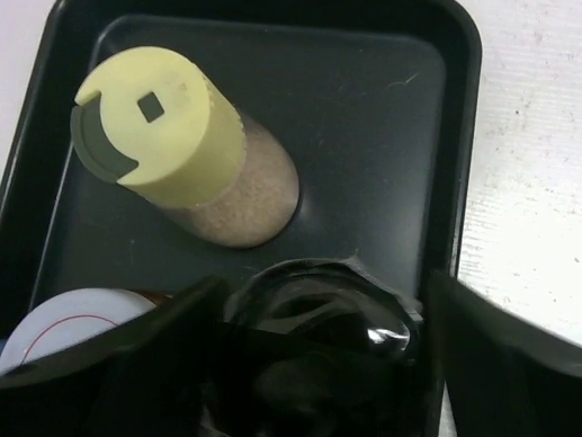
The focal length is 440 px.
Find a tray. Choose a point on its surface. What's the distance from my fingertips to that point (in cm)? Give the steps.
Where the fingertips would meet: at (327, 283), depth ≈ 14.9 cm
Tray: at (358, 72), depth ≈ 24.9 cm
Ahead = object depth - fingertip depth = 24.9 - 14.9 = 10.0 cm
Right of the fingertips ≈ 1.4 cm
Down from the fingertips ≈ -10.5 cm
Distance = √(ahead² + right² + down²) = √(10.0² + 1.4² + (-10.5)²) = 14.6 cm
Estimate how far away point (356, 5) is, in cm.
23.8
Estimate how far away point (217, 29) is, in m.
0.261
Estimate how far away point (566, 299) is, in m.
0.218
